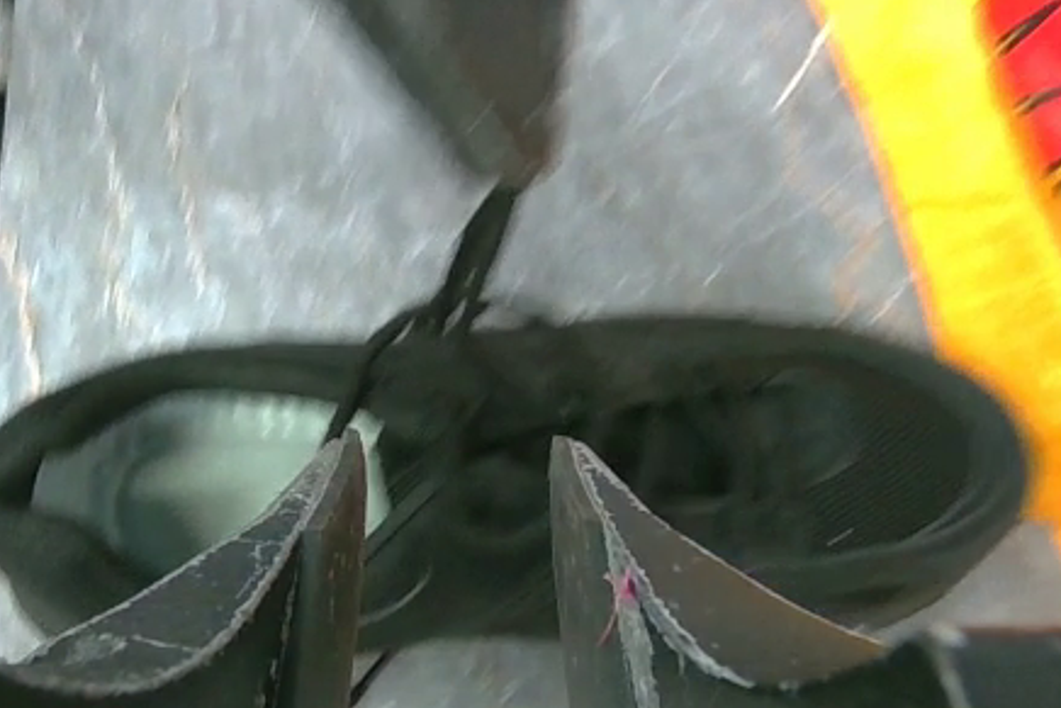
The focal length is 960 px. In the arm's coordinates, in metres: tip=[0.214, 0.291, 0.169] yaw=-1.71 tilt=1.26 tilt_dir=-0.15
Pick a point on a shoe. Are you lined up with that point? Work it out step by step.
Shoe: pixel (828, 458)
Where the gripper would land if it went straight down: (453, 530)
Gap right in the image ≈ 0.094 m
Gap up in the image ≈ 0.024 m
Image right, in the arm's axes = (cos(yaw), sin(yaw)) = (cos(-1.71), sin(-1.71)) = (-0.139, -0.990)
Image up, in the arm's axes = (-sin(yaw), cos(yaw)) = (0.990, -0.139)
Move = gap right × image right + gap up × image up = 0.094 × (-0.139, -0.990) + 0.024 × (0.990, -0.139) = (0.011, -0.096) m
New position = tip + move = (0.214, 0.291) + (0.011, -0.096) = (0.225, 0.195) m
Distance to move = √(0.011² + (-0.096)²) = 0.097 m
Lined up (within 0.02 m)? 0.097 ≥ 0.02, so no
